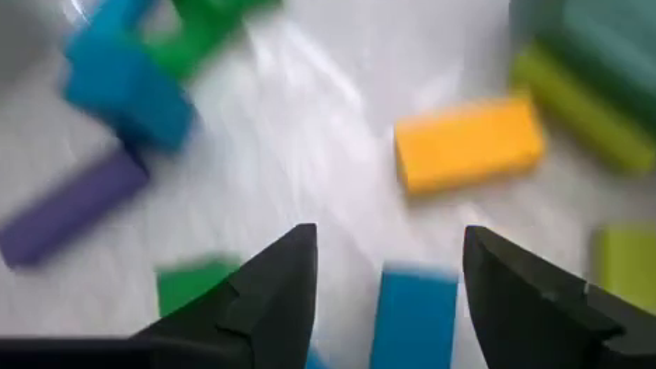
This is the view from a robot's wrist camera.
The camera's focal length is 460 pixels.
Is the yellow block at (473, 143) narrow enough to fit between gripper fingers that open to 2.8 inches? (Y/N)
Y
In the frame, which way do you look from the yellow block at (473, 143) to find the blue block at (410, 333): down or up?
down
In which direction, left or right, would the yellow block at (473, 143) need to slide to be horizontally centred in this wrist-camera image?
left
